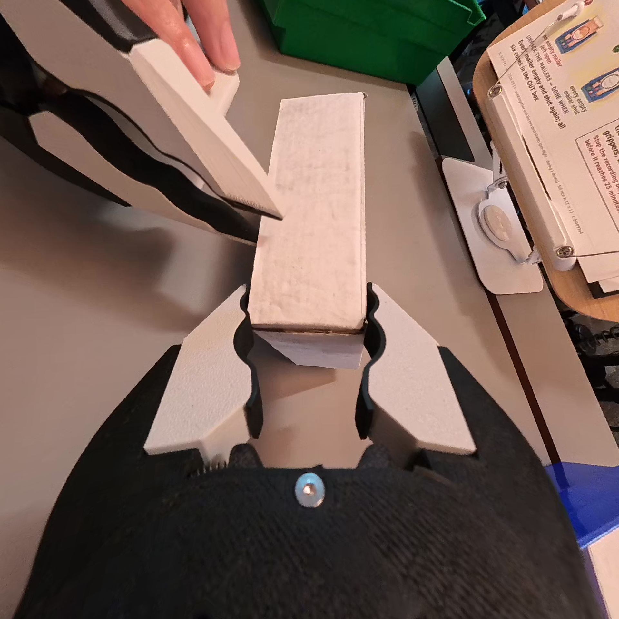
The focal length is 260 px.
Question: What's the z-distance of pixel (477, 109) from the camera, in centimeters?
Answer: 144.0 cm

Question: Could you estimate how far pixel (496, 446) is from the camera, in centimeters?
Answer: 6.1 cm

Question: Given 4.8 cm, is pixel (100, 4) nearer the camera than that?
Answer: no

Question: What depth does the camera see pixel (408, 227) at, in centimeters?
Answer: 32.5 cm

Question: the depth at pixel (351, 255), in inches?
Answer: 4.7 in

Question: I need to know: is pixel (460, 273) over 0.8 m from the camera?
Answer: no

